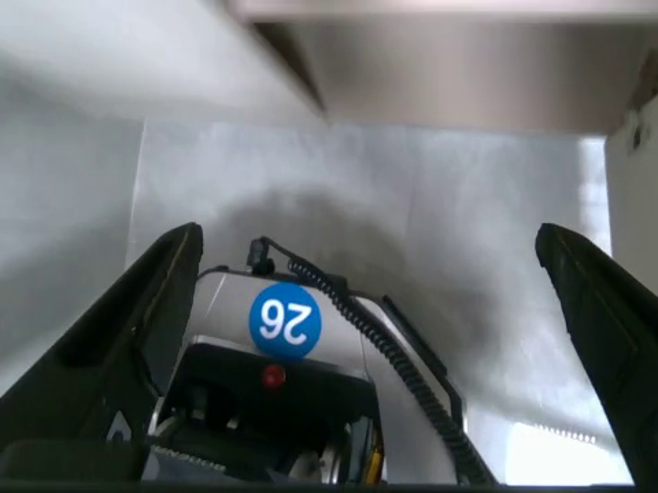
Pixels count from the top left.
1. between the spot at pixel (337, 297) and the spot at pixel (270, 236) which is further from camera
Use a full sentence.
Between the spot at pixel (270, 236) and the spot at pixel (337, 297), the one that lies farther from the camera is the spot at pixel (270, 236).
2. Find the distance between the spot at pixel (336, 181) and the spot at pixel (270, 236). Use a full sentence.
As the crow flies, the spot at pixel (336, 181) to the spot at pixel (270, 236) is 0.161 m.
3. please estimate depth for the spot at pixel (420, 163)
Use a full sentence.
The spot at pixel (420, 163) lies at roughly 0.774 m from the camera.
4. what is distance of the spot at pixel (336, 181) to the camera
Use a full sentence.
The spot at pixel (336, 181) lies at roughly 0.813 m from the camera.
